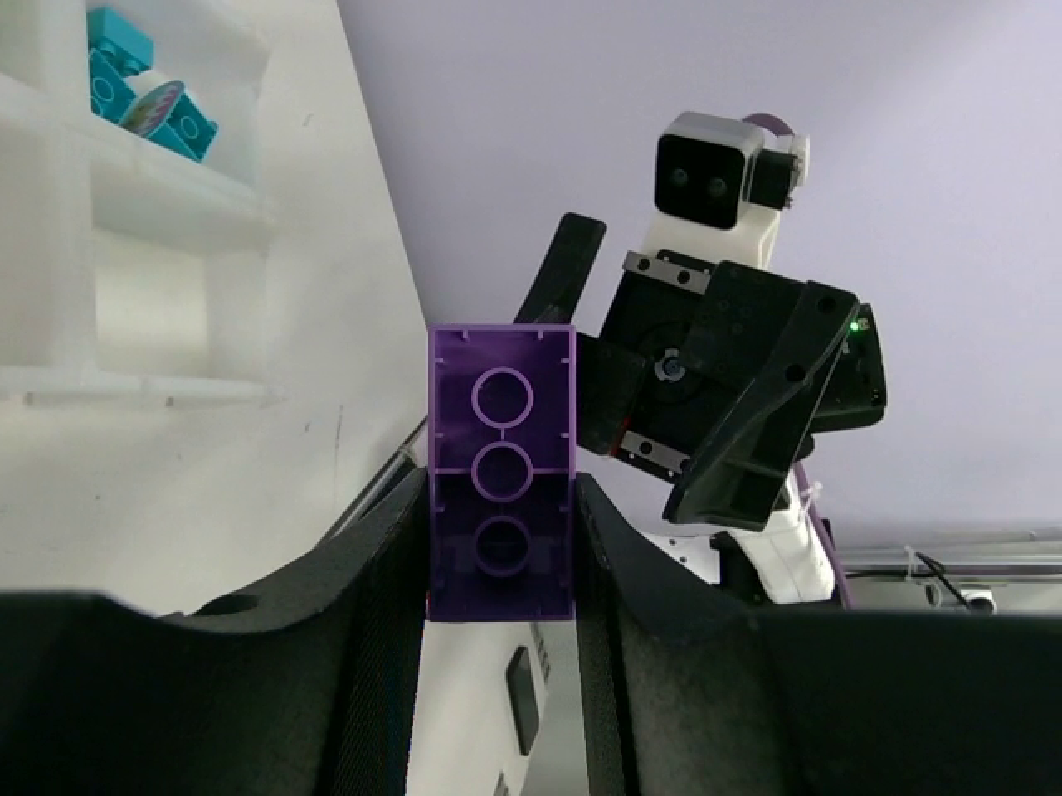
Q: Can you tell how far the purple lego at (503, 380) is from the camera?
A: 13.6 centimetres
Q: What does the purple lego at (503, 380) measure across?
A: 2.9 centimetres
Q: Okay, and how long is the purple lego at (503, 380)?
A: 6.1 centimetres
